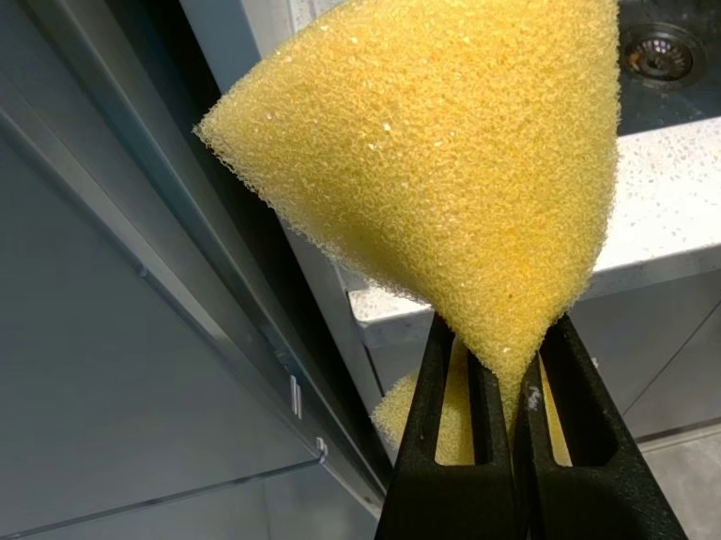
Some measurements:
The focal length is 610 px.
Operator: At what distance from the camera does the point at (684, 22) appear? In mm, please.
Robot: 785 mm.
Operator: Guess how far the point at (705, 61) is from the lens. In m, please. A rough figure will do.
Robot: 0.74 m.
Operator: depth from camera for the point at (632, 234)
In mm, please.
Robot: Approximately 373 mm.
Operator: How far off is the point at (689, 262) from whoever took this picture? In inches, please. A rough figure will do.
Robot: Close to 15 in.
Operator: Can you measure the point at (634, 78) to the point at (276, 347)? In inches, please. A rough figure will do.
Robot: That's roughly 25 in.
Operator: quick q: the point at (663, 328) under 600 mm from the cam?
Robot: Yes.
